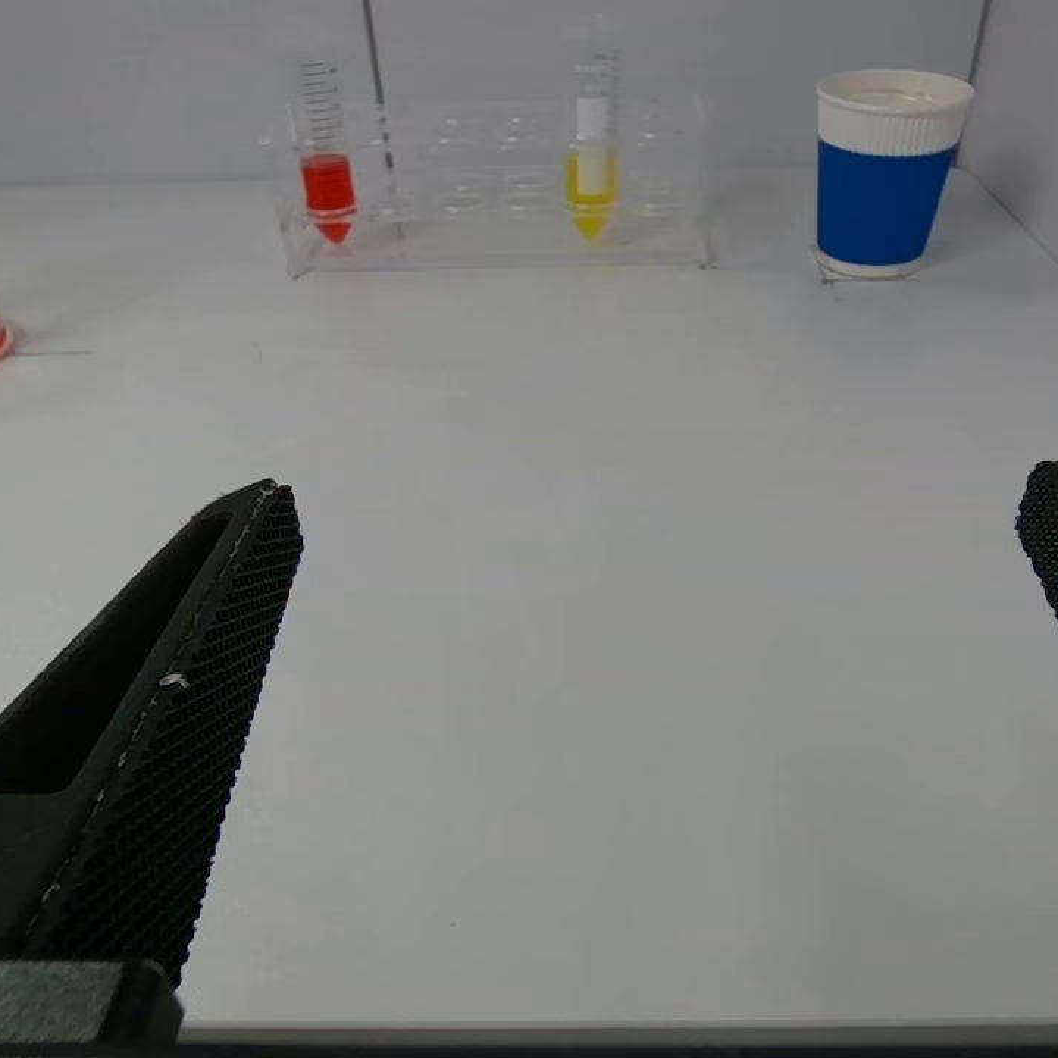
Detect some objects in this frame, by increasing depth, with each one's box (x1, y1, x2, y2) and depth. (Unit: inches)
blue paper cup: [816, 69, 974, 279]; 18.3 in
tube with yellow liquid: [566, 16, 619, 241]; 20.1 in
tube with red liquid: [295, 51, 357, 244]; 20.5 in
clear test tube rack: [264, 96, 713, 278]; 24.8 in

